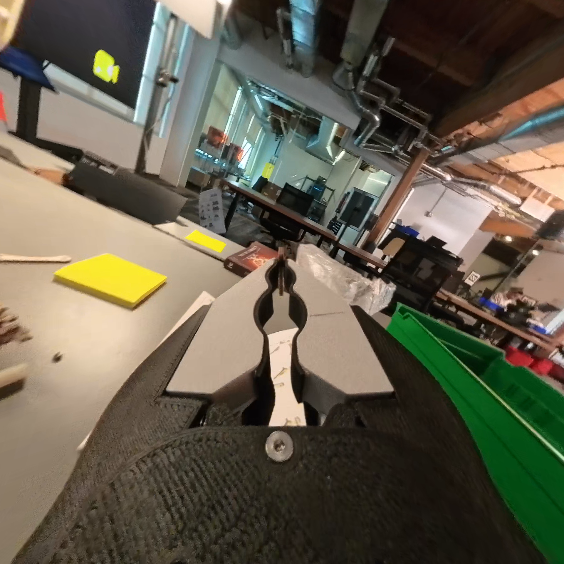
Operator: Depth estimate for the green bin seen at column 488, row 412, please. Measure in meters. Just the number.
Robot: 0.20
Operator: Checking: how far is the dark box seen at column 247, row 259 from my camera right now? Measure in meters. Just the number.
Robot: 0.49
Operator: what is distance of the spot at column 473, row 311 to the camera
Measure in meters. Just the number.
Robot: 2.32
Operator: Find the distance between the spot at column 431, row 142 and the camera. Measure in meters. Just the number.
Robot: 4.38
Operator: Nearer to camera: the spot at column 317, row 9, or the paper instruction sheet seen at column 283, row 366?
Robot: paper instruction sheet seen at column 283, row 366
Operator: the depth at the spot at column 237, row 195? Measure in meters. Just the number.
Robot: 2.54
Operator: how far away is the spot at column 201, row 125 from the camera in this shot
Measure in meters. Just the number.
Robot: 4.85
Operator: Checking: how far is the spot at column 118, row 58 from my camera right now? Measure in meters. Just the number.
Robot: 1.58
